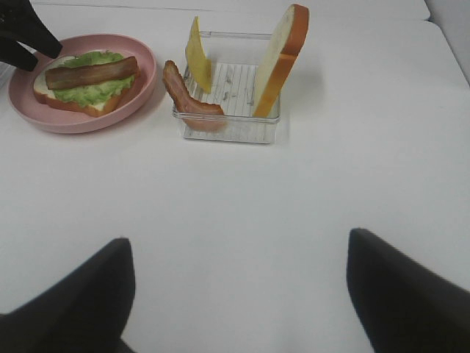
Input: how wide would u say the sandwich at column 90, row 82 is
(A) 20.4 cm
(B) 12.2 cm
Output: B
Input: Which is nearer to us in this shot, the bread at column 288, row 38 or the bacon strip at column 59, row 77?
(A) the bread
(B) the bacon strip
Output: A
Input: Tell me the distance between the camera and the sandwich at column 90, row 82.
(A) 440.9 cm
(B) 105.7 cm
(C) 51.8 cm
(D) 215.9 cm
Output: C
